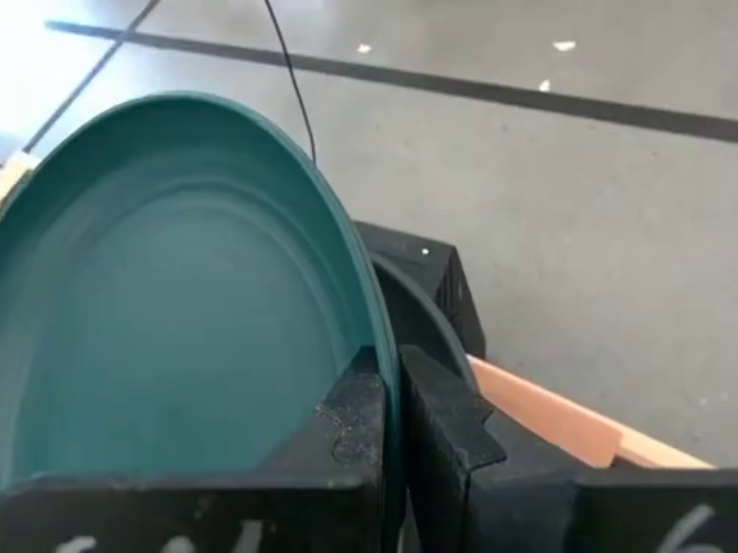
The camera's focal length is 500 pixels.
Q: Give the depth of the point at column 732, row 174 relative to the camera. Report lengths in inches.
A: 48.7 inches
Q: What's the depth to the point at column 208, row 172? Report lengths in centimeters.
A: 15.7 centimeters
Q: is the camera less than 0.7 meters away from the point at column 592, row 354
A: No
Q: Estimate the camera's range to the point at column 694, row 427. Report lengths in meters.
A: 1.011 meters
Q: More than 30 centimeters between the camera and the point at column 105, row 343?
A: No
